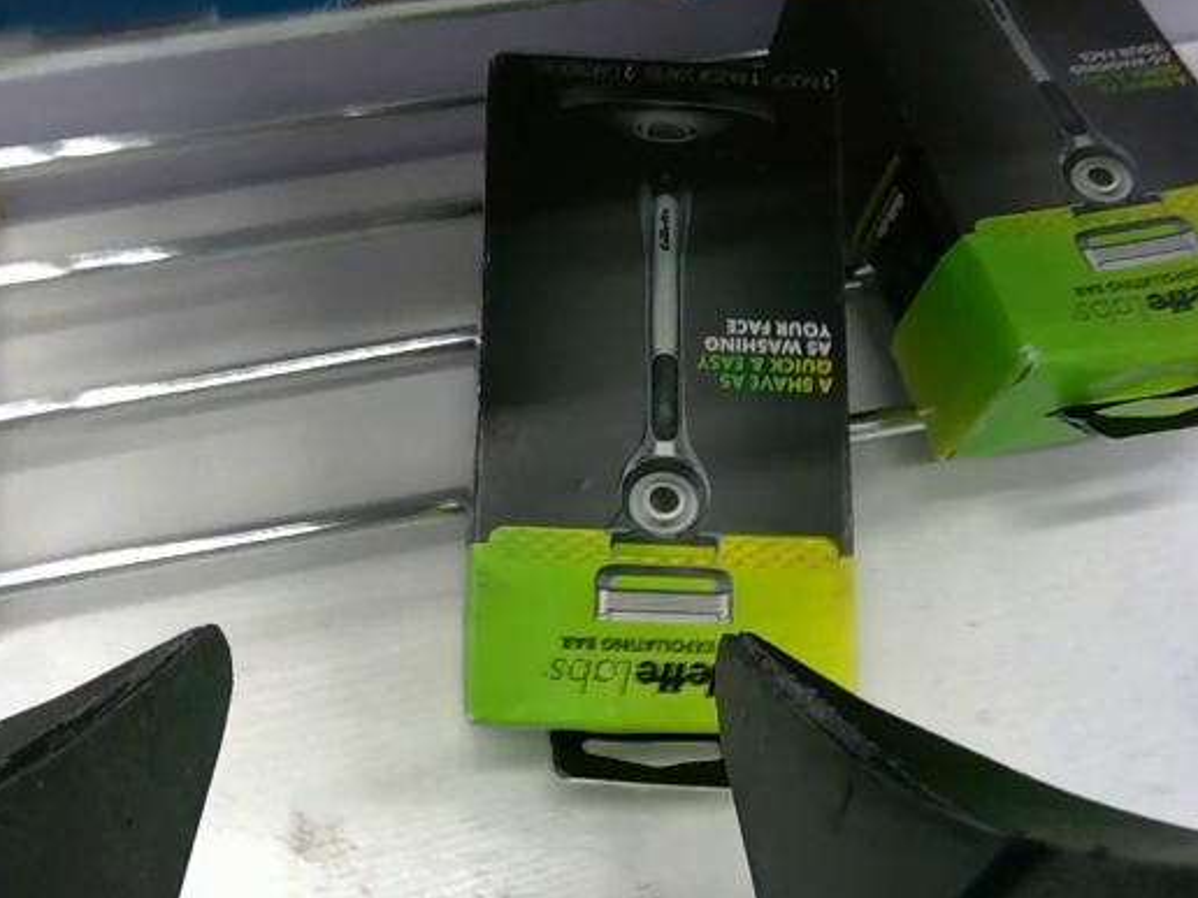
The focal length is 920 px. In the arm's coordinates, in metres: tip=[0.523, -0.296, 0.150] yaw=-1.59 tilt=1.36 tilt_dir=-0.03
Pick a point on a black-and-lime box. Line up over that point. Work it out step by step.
Black-and-lime box: at (662, 460)
Spot straight below the gripper: (471, 804)
Error right in the picture ≈ 0.046 m
Error up in the picture ≈ 0.072 m
Picture right, in the arm's axes = (cos(yaw), sin(yaw)) = (cos(-1.59), sin(-1.59)) = (-0.019, -1.000)
Picture up, in the arm's axes = (-sin(yaw), cos(yaw)) = (1.000, -0.019)
Move = error right * picture right + error up * picture up = 0.046 * (-0.019, -1.000) + 0.072 * (1.000, -0.019) = (0.071, -0.047) m
Target = tip + move = (0.523, -0.296) + (0.071, -0.047) = (0.594, -0.343) m
Length of the move = sqrt(0.071^2 + (-0.047)^2) = 0.085 m
Lined up before the move (within 0.02 m)? 0.085 >= 0.02, so no
